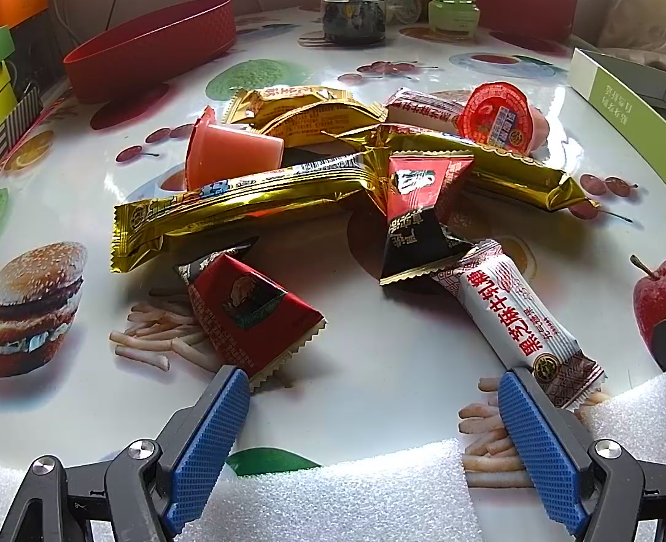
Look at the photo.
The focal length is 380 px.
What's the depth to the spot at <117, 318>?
Depth: 5.6 in.

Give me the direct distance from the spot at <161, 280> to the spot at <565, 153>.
Straight line: 9.2 in.

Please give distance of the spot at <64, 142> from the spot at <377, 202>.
About 11.8 in.

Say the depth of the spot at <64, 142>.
The depth is 10.4 in.

